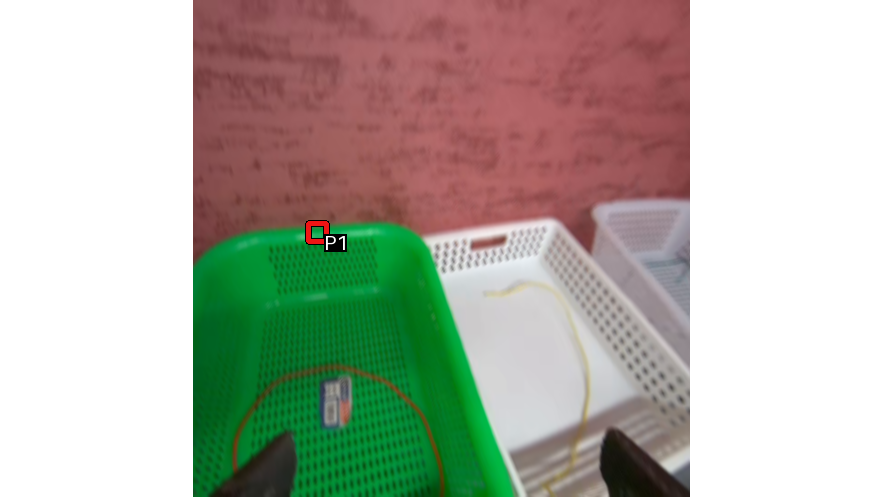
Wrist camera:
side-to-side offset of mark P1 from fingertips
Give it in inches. 6.6 to the left
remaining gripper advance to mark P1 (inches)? 12.3
